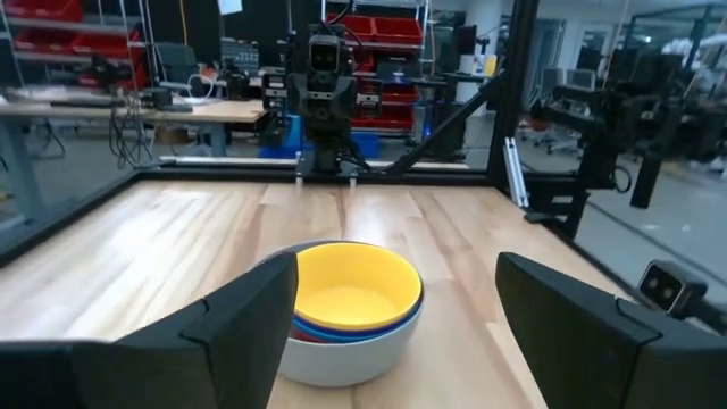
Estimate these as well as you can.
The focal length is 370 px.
fingertip offset to the yellow bowl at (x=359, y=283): 0.7 inches left, 5.9 inches down, 9.4 inches forward
